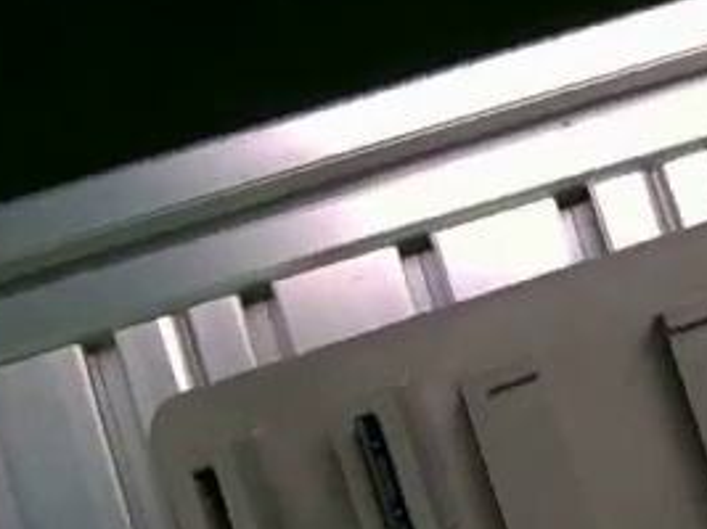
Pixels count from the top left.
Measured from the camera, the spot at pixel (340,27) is 105.9 centimetres away.
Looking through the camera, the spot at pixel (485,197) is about 25.0 centimetres away.
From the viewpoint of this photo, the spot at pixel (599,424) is 23.3 centimetres away.
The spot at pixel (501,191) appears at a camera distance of 25.0 centimetres.
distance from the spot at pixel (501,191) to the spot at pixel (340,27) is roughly 83.8 centimetres
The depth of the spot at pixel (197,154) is 25.9 centimetres.
